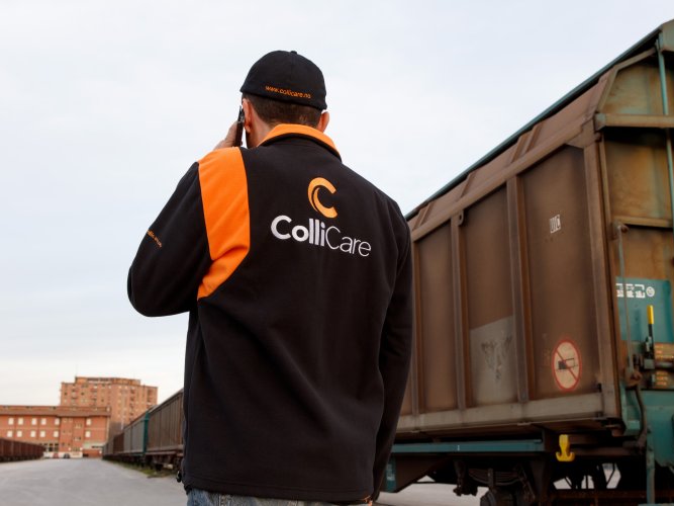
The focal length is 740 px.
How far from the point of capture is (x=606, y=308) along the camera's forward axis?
15.3 feet

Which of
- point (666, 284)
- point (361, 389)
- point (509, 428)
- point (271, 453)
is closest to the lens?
point (271, 453)

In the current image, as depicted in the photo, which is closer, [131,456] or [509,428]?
[509,428]

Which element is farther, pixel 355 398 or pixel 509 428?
pixel 509 428

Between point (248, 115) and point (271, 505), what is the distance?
3.08ft

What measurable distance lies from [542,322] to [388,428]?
3921 millimetres

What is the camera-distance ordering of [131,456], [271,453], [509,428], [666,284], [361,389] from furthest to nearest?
1. [131,456]
2. [509,428]
3. [666,284]
4. [361,389]
5. [271,453]

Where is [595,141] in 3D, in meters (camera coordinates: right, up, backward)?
(1.73, 0.75, -4.92)

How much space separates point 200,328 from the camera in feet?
5.09

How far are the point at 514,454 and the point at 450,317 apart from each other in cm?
151

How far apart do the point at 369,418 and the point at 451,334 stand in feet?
17.9

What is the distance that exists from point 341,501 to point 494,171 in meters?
5.29

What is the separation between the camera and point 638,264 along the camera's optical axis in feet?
16.0

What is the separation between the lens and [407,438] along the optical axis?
26.2ft

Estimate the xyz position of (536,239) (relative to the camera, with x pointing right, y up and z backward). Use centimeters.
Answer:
(152, 10, -562)

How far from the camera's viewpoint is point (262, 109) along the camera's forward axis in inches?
72.2

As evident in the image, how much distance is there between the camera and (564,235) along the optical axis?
17.3 feet

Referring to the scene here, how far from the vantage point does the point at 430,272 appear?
758 centimetres

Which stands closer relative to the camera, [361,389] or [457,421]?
[361,389]

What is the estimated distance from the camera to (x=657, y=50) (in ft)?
16.9

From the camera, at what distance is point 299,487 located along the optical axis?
1.45 metres

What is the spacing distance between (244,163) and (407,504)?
421 inches

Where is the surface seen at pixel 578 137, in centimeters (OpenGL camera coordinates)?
(167, 80, -510)
